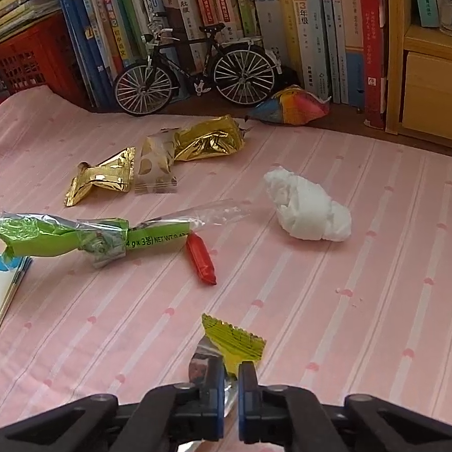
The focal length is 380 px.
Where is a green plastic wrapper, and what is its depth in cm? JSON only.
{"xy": [64, 239], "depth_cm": 23.4}
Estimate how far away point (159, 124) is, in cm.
37.6
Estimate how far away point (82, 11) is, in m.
0.33
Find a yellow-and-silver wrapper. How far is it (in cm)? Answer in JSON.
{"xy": [234, 342], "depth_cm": 15.8}
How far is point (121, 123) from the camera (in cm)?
39.4
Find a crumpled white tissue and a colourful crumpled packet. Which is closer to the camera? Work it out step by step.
Crumpled white tissue: at (311, 205), depth ≈ 22.7 cm
Colourful crumpled packet: at (290, 105), depth ≈ 31.1 cm
Depths: 22.7 < 31.1
Closer: crumpled white tissue
